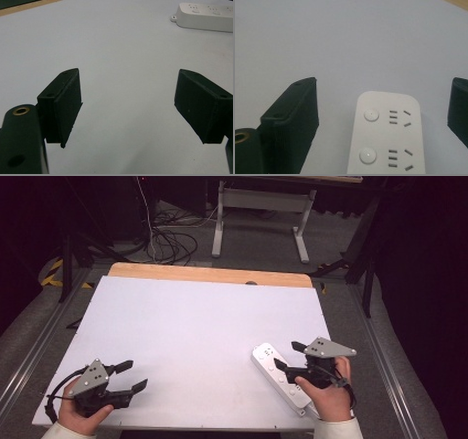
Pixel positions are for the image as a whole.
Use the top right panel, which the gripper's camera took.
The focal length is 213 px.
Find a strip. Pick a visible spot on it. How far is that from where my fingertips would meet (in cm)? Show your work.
Where the fingertips would meet: at (376, 94), depth ≈ 11.2 cm
Strip: at (388, 141), depth ≈ 19.4 cm
Ahead = object depth - fingertip depth = 19.4 - 11.2 = 8.2 cm
Right of the fingertips ≈ 1.7 cm
Down from the fingertips ≈ 4.9 cm
Straight-line distance = √(ahead² + right² + down²) = √(8.2² + 1.7² + 4.9²) = 9.7 cm
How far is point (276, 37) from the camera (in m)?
0.328
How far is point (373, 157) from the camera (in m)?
0.183
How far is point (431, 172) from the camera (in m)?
0.211
